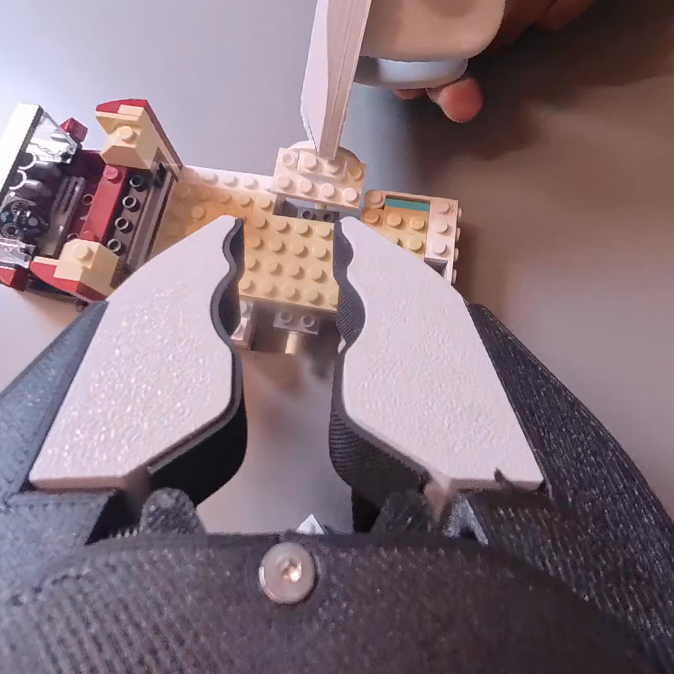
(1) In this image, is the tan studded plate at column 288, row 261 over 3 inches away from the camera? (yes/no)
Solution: Yes.
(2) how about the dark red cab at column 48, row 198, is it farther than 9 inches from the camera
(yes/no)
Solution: No.
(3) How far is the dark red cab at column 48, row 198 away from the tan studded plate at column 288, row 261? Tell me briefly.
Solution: It comes to 3.5 inches.
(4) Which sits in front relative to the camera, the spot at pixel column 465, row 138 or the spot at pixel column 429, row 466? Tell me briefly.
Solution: The spot at pixel column 429, row 466 is nearer.
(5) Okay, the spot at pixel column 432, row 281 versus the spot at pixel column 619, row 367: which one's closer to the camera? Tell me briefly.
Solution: The spot at pixel column 432, row 281, by the look of it.
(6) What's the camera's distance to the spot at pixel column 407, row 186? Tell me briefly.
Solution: The depth is 7.5 inches.
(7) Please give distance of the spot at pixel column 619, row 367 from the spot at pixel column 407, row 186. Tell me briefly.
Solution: My estimate is 3.9 inches.
